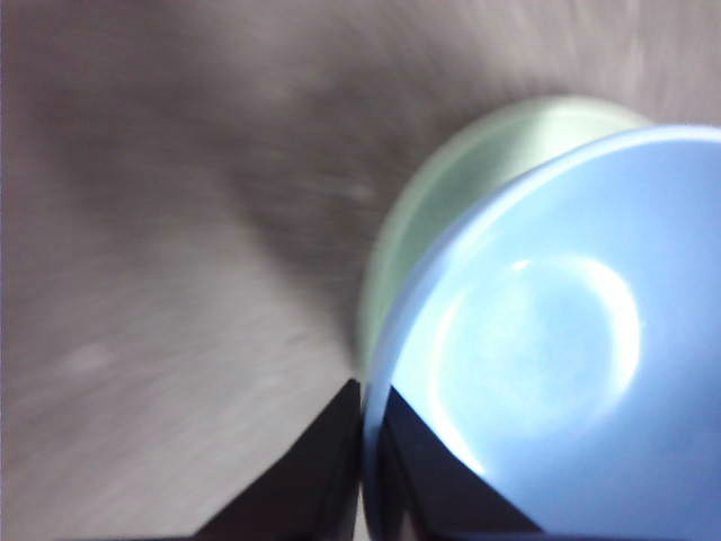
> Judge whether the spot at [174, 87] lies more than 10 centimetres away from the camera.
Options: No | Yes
Yes
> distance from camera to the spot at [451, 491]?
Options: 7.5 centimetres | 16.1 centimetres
7.5 centimetres
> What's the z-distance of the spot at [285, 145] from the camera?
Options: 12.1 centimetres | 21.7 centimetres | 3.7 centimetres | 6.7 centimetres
21.7 centimetres
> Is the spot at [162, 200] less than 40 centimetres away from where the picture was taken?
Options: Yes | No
Yes
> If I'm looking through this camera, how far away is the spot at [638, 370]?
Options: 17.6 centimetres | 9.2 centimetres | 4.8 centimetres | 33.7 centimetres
17.6 centimetres
